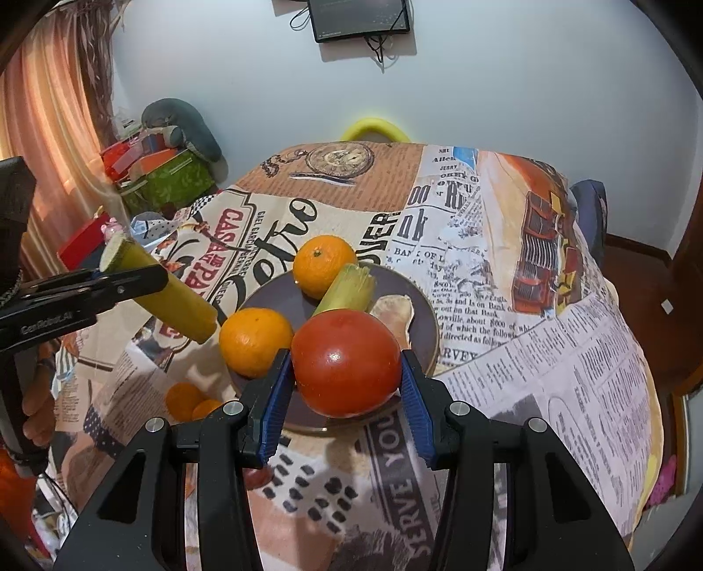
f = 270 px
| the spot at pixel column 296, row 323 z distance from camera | 10.2 in |
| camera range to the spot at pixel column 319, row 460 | 6.7 in |
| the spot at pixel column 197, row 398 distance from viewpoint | 7.9 in |
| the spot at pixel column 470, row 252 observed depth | 11.6 in |
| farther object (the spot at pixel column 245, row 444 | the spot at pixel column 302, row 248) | the spot at pixel column 302, row 248 |
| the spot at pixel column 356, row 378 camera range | 3.6 in |
